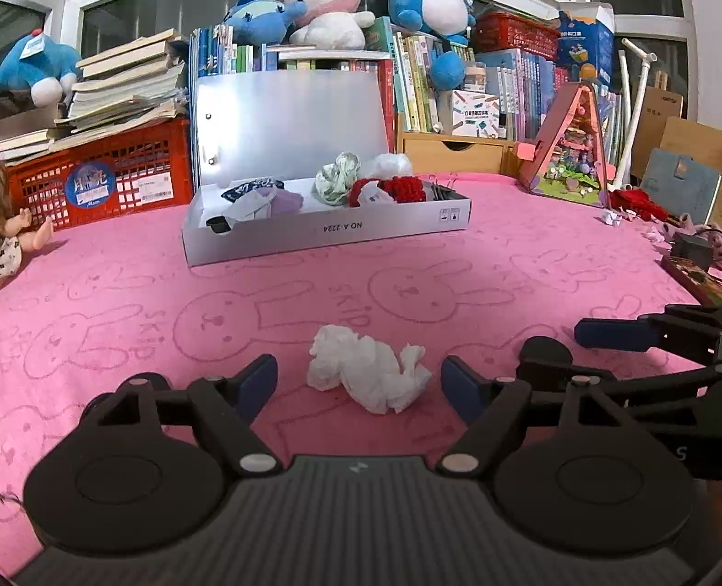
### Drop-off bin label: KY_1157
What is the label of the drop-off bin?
The drop-off bin is labelled KY_1157.

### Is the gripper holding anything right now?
No, its jaws are open

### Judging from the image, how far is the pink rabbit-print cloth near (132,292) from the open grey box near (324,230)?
approximately 7.1 inches

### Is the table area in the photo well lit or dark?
Well lit

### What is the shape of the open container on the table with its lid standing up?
Rectangular and shallow

